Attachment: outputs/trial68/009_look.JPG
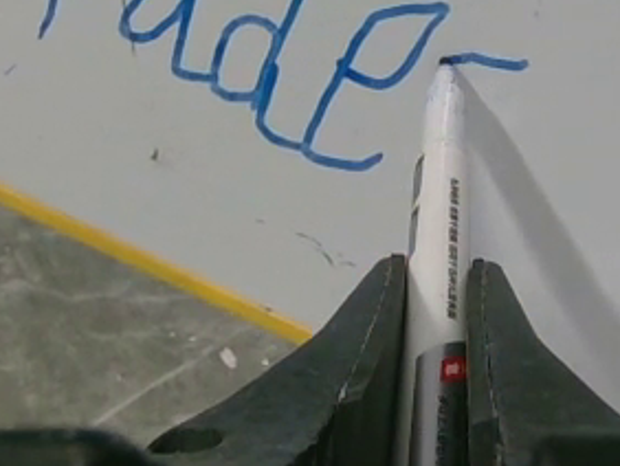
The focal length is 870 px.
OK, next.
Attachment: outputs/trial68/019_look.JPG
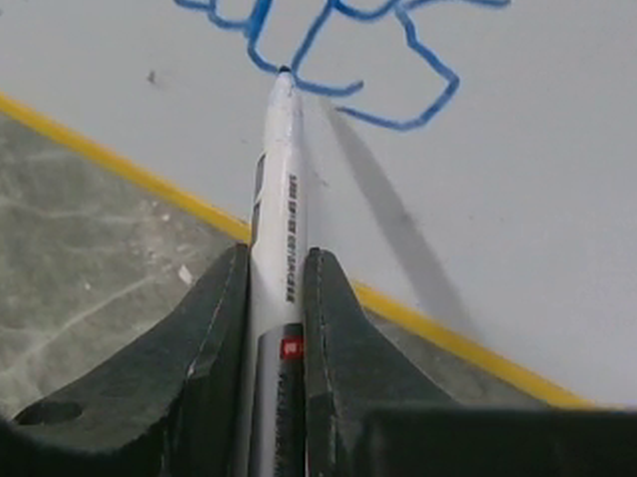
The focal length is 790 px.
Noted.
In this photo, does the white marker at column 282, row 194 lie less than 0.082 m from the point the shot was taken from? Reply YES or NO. NO
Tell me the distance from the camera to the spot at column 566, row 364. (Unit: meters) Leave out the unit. 0.195
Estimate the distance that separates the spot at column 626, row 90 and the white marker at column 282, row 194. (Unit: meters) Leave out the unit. 0.078
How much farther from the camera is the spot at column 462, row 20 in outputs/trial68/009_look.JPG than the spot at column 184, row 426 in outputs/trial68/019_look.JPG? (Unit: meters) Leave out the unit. 0.093
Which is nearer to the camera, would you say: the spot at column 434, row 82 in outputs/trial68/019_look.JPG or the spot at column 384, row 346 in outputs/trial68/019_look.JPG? spot at column 384, row 346 in outputs/trial68/019_look.JPG
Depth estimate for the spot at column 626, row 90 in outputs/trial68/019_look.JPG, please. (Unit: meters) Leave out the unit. 0.166
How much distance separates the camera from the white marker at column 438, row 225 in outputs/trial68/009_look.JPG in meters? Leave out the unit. 0.139
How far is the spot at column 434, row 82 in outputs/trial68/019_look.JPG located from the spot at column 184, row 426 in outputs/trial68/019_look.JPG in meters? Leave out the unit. 0.124
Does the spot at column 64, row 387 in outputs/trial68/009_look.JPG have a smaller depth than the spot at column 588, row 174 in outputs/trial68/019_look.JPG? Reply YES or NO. NO
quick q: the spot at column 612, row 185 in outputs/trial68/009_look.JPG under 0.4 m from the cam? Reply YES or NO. YES
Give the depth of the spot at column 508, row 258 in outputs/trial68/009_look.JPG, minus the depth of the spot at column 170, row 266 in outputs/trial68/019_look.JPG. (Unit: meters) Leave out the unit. -0.175
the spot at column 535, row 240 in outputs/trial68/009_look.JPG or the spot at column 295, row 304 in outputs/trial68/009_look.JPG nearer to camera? spot at column 535, row 240 in outputs/trial68/009_look.JPG
